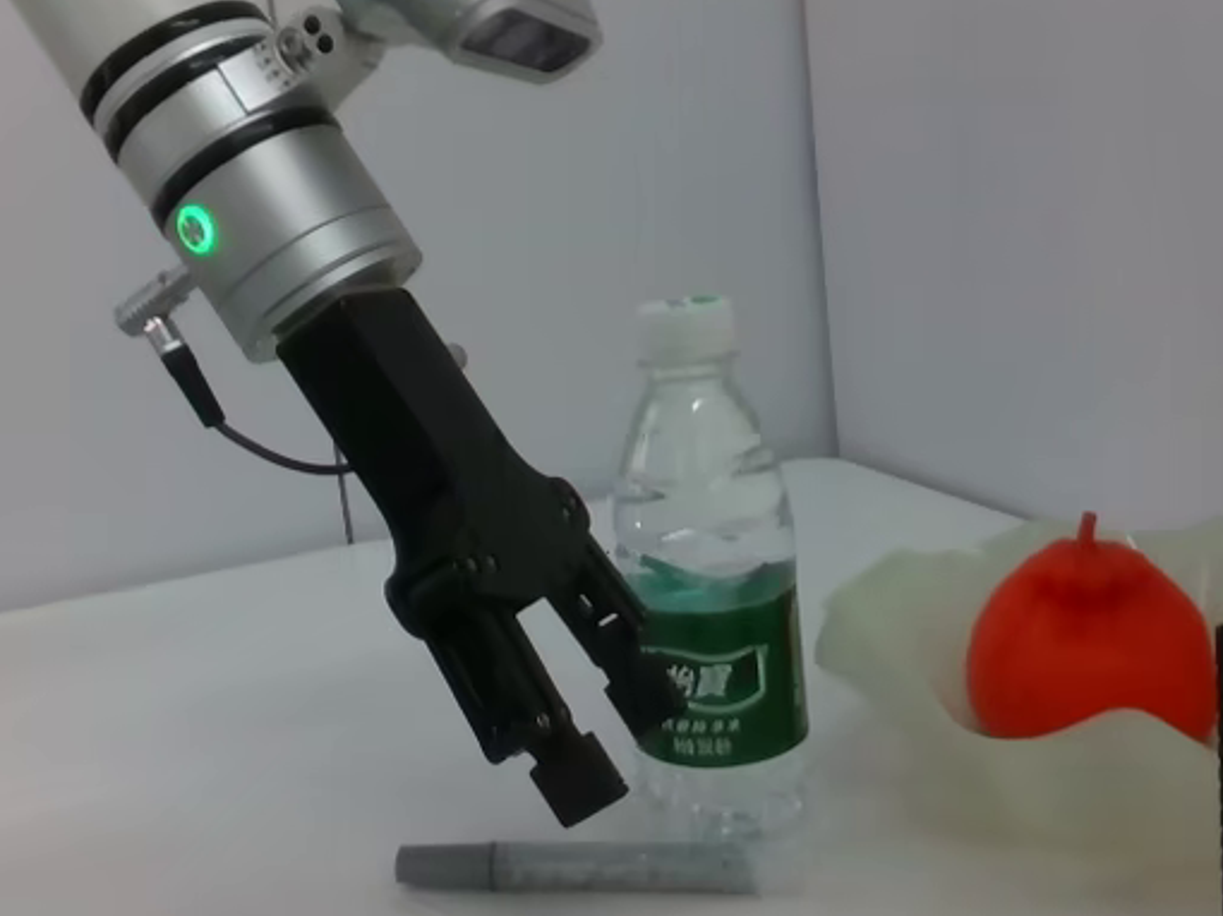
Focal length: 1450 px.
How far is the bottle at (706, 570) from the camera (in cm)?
47.9
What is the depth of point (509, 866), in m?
0.463
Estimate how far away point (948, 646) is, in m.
0.561
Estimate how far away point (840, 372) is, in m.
1.003
